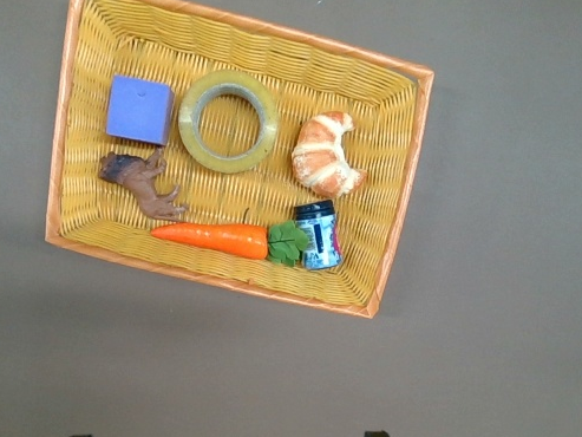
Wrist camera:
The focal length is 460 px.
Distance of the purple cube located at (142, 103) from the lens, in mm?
It's about 490 mm away.

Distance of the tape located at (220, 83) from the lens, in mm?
It's about 508 mm away.

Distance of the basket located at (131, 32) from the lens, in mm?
It's about 518 mm away.

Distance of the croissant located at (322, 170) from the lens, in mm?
It's about 529 mm away.

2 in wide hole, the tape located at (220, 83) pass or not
No.

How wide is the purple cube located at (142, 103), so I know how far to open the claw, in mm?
Around 64 mm, I'd say.

